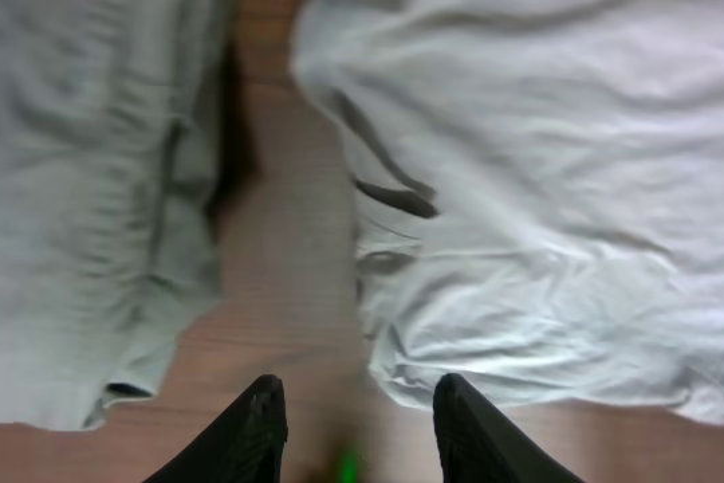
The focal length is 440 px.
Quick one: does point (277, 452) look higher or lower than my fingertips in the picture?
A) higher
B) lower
B

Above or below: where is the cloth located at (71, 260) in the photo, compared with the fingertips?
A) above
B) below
A

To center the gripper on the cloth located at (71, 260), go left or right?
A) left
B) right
A

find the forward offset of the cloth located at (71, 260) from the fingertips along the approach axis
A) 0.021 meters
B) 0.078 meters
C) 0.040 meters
B

